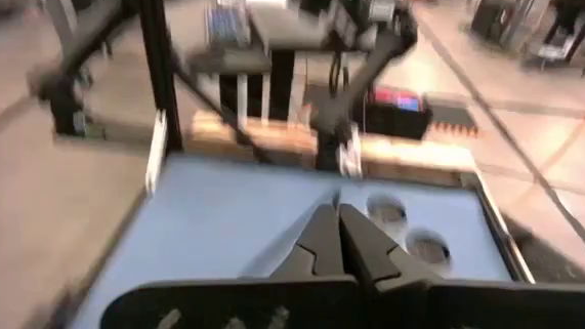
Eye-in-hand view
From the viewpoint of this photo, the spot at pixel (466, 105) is 3122 mm away.
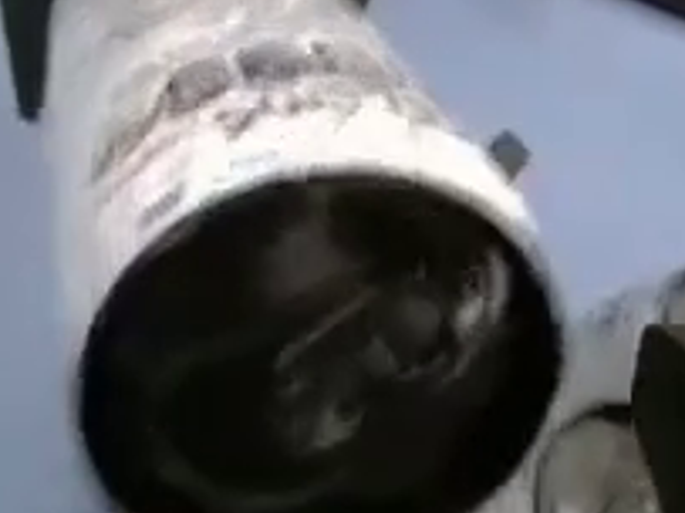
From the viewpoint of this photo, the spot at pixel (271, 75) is 130 mm away.
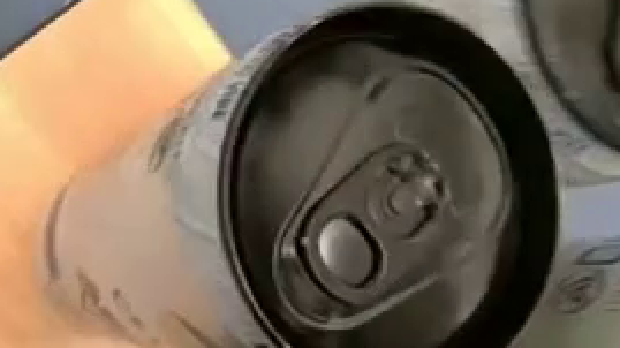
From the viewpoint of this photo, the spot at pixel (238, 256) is 94 mm away.
